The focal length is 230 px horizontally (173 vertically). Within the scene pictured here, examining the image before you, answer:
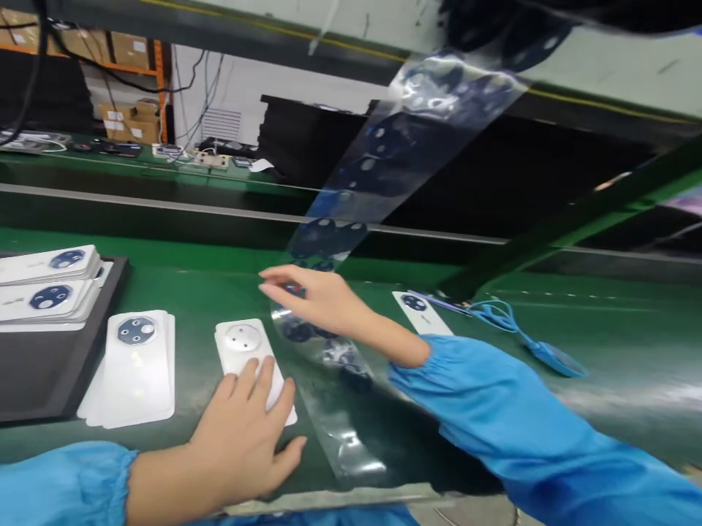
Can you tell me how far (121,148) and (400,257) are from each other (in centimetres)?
111.0

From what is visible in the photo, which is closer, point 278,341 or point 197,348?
point 197,348

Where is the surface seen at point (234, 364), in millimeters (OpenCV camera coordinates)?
(-150, 189, 287)

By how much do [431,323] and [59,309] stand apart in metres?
0.646

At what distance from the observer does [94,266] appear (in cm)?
24.0

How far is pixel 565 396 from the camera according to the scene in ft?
1.872

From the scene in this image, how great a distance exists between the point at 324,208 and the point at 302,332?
0.260 meters

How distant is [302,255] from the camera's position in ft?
1.272

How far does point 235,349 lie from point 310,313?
14.7cm

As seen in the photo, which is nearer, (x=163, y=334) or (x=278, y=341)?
(x=163, y=334)

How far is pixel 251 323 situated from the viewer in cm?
34.6

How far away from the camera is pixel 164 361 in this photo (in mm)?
233

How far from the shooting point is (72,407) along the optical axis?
14.5 centimetres

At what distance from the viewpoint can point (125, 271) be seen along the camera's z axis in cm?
27.9

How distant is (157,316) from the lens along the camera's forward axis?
264 mm

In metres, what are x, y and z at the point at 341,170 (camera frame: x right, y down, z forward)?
(-0.013, -0.139, 0.291)

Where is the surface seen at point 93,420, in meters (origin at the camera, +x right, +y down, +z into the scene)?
(-0.257, 0.228, 0.155)

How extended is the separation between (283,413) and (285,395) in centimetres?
2.8

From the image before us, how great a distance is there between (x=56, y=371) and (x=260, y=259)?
0.413 metres

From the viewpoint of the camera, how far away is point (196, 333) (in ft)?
0.940
